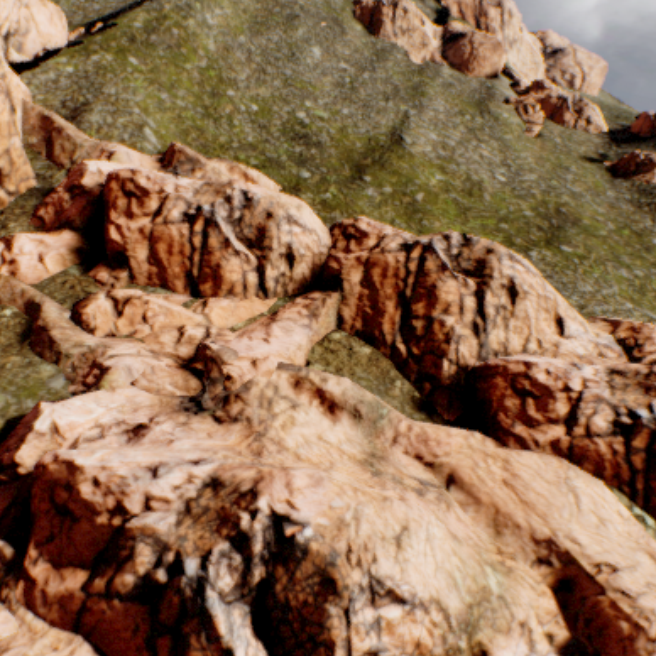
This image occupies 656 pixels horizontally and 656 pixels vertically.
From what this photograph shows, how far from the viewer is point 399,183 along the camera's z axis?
5885 cm

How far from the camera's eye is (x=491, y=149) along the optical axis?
232 feet

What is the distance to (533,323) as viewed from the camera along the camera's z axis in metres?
39.4

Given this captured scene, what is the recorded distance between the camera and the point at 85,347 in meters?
31.2

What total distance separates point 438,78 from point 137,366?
68944 mm

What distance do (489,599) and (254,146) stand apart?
51571 millimetres

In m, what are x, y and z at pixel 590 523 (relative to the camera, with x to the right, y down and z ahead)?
(12.49, 9.42, 26.98)

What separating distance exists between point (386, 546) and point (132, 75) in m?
57.7

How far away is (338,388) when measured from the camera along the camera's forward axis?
30824 mm

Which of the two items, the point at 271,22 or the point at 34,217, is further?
the point at 271,22

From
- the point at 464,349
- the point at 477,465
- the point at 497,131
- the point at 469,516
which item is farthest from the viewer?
the point at 497,131

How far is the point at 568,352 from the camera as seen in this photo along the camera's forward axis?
39215mm

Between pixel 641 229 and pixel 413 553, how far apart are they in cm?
5506

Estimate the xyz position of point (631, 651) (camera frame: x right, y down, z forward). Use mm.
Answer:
(11454, 12369, 21390)

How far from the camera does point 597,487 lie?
95.1 ft

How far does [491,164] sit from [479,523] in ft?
171

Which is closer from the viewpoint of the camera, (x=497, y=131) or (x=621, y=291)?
(x=621, y=291)

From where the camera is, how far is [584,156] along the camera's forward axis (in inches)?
2956

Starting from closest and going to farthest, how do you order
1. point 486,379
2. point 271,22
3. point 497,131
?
point 486,379, point 497,131, point 271,22

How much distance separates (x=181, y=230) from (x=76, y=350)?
12.0 meters

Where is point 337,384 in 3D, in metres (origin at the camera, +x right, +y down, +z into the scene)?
(0.42, 3.29, 31.15)

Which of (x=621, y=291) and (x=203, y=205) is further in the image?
(x=621, y=291)

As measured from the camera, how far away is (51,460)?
808 inches
